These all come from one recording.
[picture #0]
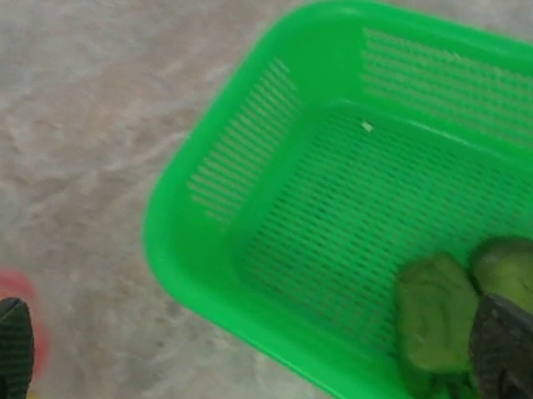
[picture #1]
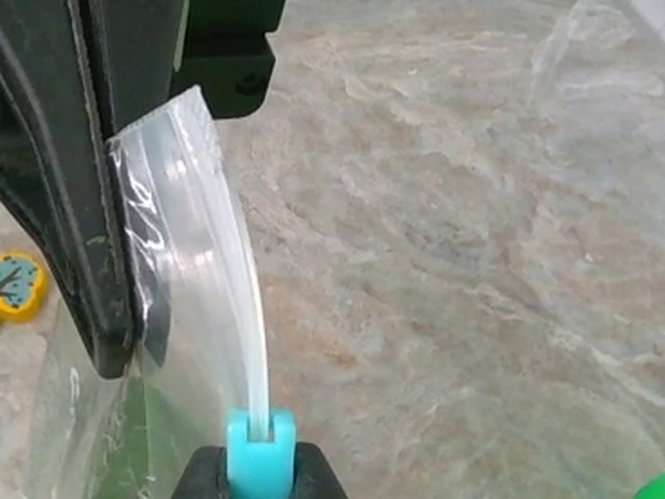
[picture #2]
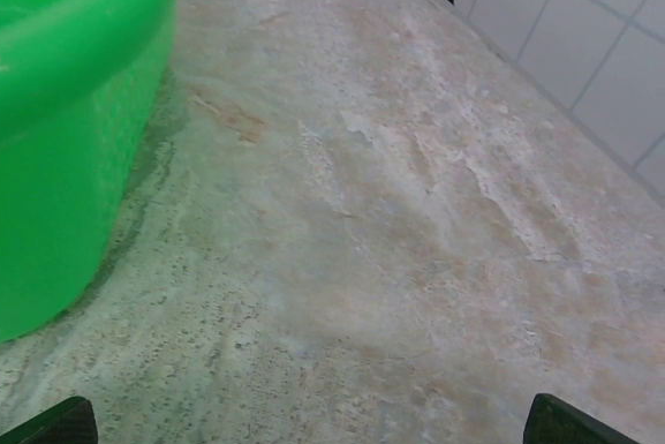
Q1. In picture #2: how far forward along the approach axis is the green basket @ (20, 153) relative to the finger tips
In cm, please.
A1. Roughly 1 cm.

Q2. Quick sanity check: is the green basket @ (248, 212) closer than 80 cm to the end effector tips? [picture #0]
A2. Yes.

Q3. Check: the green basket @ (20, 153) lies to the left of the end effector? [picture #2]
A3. Yes.

